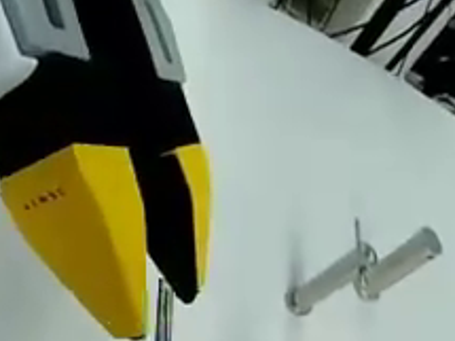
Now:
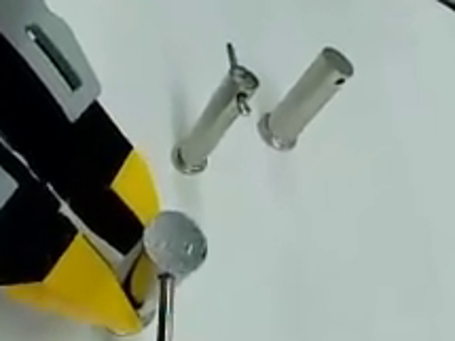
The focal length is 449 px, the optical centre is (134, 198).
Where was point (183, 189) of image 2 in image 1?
[289, 326]
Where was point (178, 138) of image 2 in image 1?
[293, 283]
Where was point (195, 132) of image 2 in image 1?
[311, 284]
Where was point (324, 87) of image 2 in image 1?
[414, 259]
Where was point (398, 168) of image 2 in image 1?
[451, 323]
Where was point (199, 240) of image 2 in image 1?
out of view
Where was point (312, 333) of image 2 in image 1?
out of view
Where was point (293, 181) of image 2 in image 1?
[370, 329]
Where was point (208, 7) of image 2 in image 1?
[323, 157]
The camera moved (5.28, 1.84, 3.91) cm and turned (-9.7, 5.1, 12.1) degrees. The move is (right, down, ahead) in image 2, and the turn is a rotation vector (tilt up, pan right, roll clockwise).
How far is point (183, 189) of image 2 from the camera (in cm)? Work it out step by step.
Same point in image 1: (289, 326)
Lens distortion: too large to triangulate
Depth by eye ≈ 21.4 cm
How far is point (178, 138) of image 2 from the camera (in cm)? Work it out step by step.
Same point in image 1: (293, 283)
Lens distortion: too large to triangulate
Depth by eye ≈ 22.8 cm
